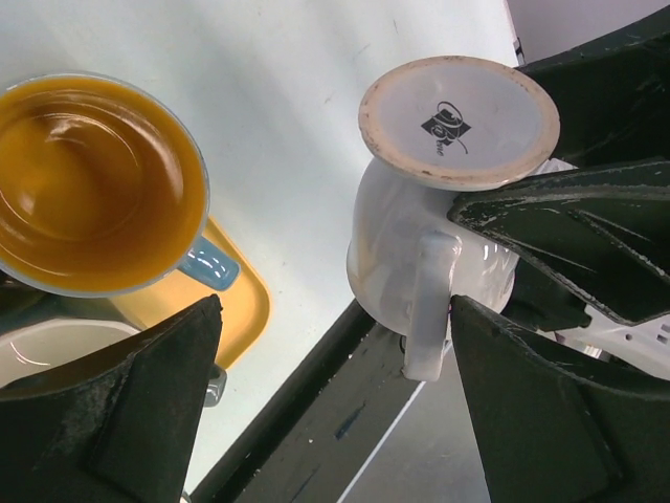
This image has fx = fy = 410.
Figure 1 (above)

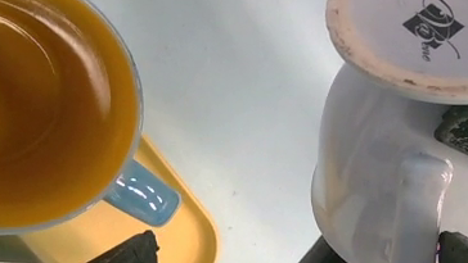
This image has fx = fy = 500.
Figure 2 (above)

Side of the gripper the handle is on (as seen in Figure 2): right
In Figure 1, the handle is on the right.
